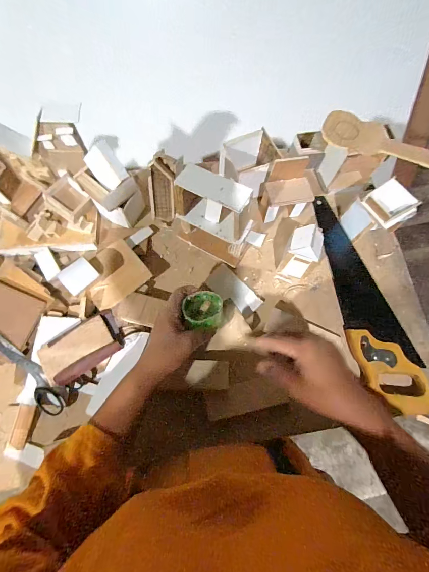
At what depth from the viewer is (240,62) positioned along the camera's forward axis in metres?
0.937

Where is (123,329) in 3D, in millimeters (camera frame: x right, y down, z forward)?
(-149, 71, 482)

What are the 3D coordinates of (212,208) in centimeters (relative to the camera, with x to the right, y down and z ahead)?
(-0.4, -12.2, 46.1)

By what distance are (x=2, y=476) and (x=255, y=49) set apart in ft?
3.989

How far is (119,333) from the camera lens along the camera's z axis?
18.55 inches

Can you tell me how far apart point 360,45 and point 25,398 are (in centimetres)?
121.8

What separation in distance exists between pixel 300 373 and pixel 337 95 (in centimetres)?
99.0

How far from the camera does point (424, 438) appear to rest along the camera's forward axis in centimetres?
111.3

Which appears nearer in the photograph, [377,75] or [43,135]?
[43,135]

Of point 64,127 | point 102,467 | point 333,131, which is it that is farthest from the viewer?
point 333,131

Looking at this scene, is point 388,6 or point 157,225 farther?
point 388,6

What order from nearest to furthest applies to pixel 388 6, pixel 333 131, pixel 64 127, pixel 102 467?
pixel 102 467 → pixel 64 127 → pixel 333 131 → pixel 388 6

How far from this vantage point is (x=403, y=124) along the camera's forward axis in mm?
927

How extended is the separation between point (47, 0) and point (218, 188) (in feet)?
2.749

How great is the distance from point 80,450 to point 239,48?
3.670 ft

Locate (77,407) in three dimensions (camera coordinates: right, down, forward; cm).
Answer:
(-21.5, 19.1, 46.2)

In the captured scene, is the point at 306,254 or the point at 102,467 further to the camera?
the point at 306,254

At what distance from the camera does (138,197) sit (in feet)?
1.861

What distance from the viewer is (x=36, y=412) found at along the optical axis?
43.4 cm

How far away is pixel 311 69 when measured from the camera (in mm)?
939

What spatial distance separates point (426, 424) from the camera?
1.115 m

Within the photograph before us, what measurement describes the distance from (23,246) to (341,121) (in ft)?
1.938

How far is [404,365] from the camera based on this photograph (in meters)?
0.455
